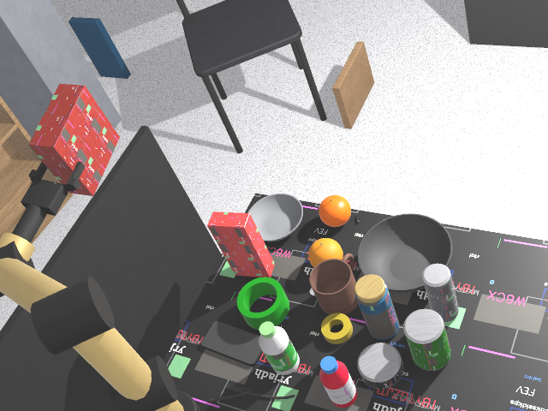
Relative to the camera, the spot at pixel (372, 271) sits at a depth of 5.5 feet.
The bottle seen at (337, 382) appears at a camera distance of 4.7 feet.
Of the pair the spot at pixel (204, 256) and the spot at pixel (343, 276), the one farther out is the spot at pixel (204, 256).
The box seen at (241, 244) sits 5.5 feet from the camera.
